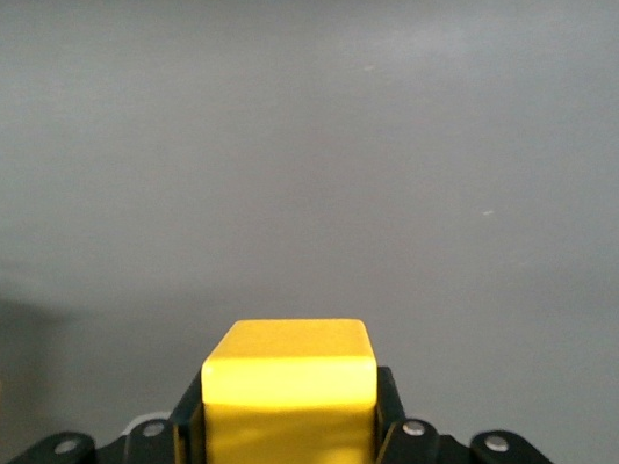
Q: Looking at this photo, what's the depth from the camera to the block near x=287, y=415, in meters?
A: Its depth is about 0.124m.
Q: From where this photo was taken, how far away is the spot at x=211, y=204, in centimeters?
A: Looks like 56.4cm.
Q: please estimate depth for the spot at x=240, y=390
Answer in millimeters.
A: Close to 125mm.
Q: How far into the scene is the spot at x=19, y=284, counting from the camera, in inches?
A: I'd estimate 23.2in.
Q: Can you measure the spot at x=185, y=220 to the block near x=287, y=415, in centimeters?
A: They're about 47.4cm apart.
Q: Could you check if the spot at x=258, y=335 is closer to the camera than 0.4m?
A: yes
